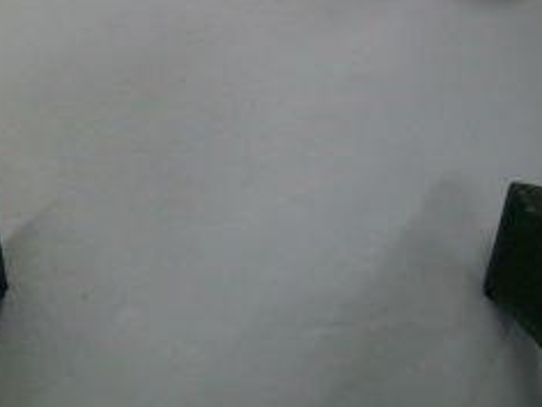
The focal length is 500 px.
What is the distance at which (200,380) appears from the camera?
0.089 m

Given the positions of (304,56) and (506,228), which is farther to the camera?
(304,56)

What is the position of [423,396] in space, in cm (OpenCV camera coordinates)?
(2.7, 3.5, 9.3)

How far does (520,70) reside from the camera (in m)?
0.130

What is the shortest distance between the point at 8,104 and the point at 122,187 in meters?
0.035

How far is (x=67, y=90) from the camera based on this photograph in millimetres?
112

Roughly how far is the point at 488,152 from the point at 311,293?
0.176 ft

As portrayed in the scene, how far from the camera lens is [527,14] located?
0.454ft

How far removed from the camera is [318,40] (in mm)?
127

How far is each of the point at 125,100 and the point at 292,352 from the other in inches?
2.63

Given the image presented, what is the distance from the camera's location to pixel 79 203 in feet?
0.330

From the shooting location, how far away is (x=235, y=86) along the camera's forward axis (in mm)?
118

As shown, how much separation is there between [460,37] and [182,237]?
0.088 metres

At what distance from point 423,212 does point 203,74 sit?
59 millimetres

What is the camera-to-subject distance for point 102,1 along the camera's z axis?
4.87 inches

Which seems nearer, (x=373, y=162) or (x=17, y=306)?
(x=17, y=306)

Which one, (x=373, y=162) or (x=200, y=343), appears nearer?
(x=200, y=343)

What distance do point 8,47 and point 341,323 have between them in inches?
3.92

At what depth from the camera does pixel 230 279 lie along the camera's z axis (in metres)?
0.098

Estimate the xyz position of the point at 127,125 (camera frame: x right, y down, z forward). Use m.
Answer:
(-0.032, -0.018, 0.110)

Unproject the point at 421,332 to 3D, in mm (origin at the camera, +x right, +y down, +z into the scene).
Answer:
(28, 25, 99)
